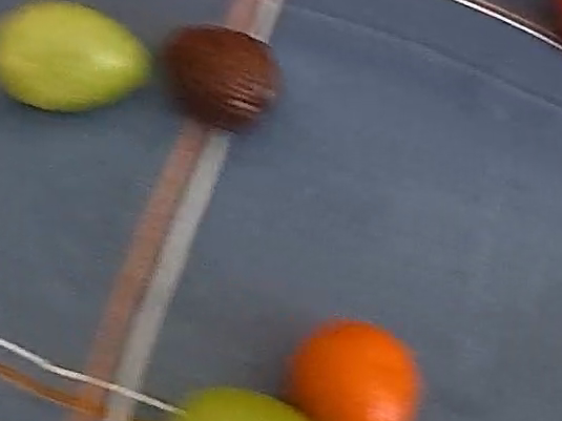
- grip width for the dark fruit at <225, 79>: 4.1 centimeters
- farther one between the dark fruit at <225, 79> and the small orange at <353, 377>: the dark fruit
